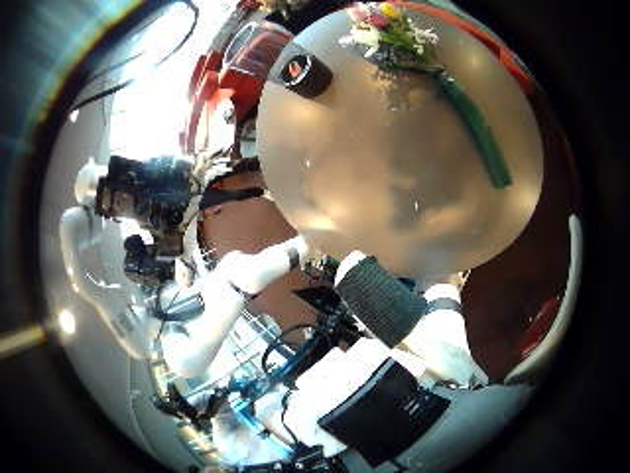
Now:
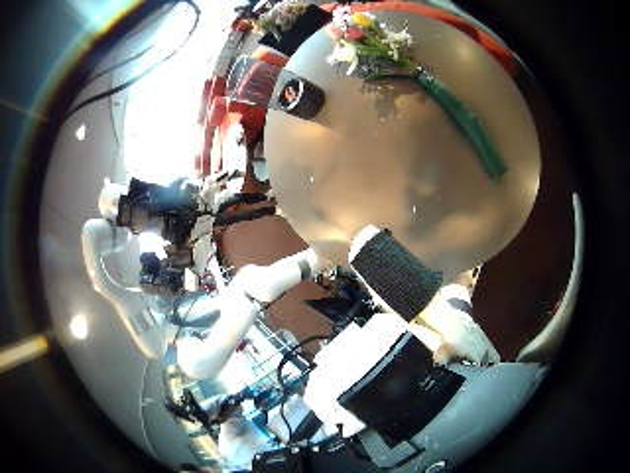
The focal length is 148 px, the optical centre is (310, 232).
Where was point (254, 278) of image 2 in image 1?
[240, 268]
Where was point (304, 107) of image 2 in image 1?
[308, 85]
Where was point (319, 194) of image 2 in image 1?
[314, 180]
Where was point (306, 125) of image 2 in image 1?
[307, 104]
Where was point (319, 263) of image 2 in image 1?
[308, 252]
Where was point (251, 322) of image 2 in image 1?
[236, 315]
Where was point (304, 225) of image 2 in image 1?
[294, 212]
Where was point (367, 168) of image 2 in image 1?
[369, 158]
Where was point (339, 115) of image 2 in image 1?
[346, 99]
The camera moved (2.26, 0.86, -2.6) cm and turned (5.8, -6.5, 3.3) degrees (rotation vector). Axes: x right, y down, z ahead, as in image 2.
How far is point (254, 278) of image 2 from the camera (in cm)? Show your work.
Match in image 1: (240, 268)
Lens distortion: small
Corrected for the turn = (240, 268) rotated by (-5.8, 6.5, -3.3) degrees = (260, 286)
Disparity in y = 286 - 278 = 8 px, too small to triangulate
Depth: about 39.2 cm
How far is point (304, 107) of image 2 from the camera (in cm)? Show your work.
Match in image 1: (308, 85)
Lens distortion: too large to triangulate
Depth: about 34.2 cm
